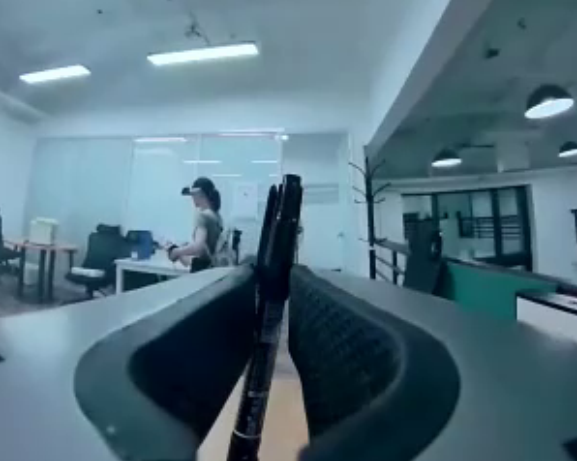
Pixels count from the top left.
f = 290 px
The point at (68,295): more than 600 cm from the lens or not? (Y/N)
=> N
Please tell me the depth of the point at (519,10) as seen from the camera. Give it in centimetres. Just the number.
=> 203
In terms of distance from the camera, by what margin does the point at (229,171) exceed the point at (384,97)? Give it in centimetres. Just the number.
=> 125
Do you think the point at (273,99) or the point at (500,157) is closer to the camera?
=> point at (273,99)
Need depth of the point at (107,124) from the camera. Give it in centimetres. Just the number.
=> 376
